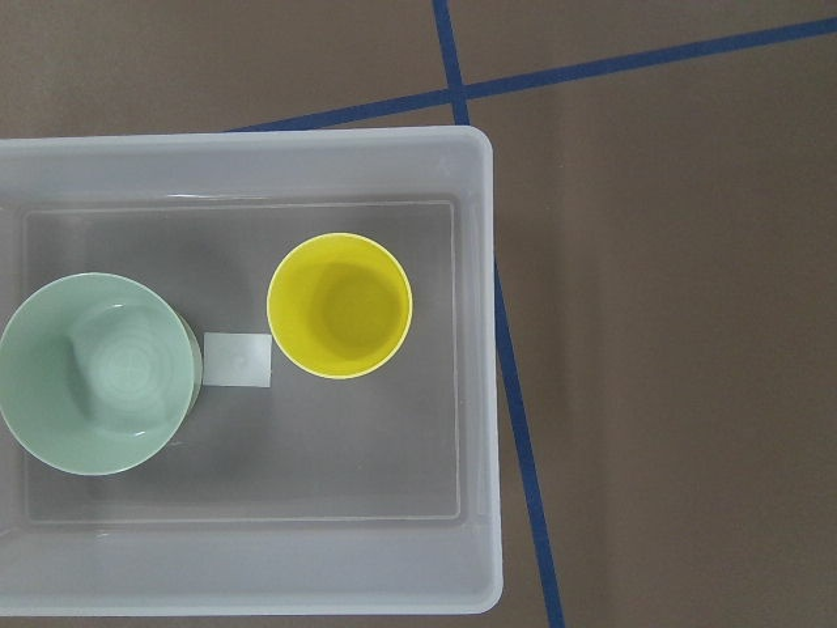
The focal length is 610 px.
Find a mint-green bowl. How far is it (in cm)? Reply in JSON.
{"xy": [102, 366], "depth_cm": 39.8}
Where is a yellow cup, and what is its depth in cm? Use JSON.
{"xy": [338, 293], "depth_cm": 39.4}
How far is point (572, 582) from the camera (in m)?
0.390
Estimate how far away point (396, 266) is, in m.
0.317
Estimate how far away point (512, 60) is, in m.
0.401
